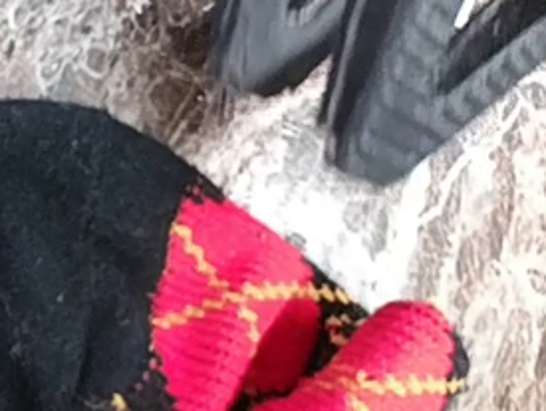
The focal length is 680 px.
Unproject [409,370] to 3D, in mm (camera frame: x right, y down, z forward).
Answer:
(20, 24, 98)

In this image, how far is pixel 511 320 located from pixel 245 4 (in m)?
0.104

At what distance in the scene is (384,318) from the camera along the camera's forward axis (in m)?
0.103

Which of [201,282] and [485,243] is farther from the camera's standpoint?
[485,243]

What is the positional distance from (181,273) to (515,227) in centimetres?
9.8

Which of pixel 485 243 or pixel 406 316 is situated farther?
pixel 485 243

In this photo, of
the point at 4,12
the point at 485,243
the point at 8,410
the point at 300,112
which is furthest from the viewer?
the point at 485,243

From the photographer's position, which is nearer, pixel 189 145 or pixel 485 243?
pixel 189 145

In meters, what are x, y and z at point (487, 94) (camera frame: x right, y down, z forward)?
(0.030, -0.015, 0.092)

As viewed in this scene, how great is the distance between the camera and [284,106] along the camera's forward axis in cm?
13.2

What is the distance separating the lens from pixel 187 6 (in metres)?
0.124

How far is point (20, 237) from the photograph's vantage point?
0.089 metres

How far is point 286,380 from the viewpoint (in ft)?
0.350

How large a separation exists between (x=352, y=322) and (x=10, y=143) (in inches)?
2.51

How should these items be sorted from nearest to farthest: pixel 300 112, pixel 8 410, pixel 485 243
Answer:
1. pixel 8 410
2. pixel 300 112
3. pixel 485 243

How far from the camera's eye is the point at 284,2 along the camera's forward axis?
104 millimetres

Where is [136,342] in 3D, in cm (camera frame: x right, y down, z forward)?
(-1.9, 2.0, 9.4)

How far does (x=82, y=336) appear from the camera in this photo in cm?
9.1

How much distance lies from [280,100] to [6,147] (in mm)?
57

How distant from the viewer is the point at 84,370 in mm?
89

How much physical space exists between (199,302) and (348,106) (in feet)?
0.121

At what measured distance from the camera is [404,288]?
0.462 ft
